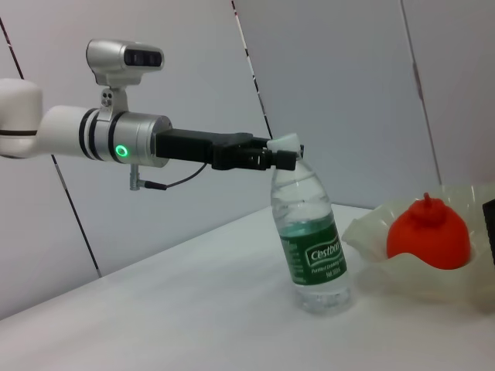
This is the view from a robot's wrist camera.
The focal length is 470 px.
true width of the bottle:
5.5 centimetres
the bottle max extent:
18.3 centimetres
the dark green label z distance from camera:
45.2 centimetres
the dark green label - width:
5.5 centimetres
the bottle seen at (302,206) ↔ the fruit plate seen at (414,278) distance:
12.3 centimetres
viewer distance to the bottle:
45.0 centimetres
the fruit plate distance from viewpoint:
43.8 centimetres
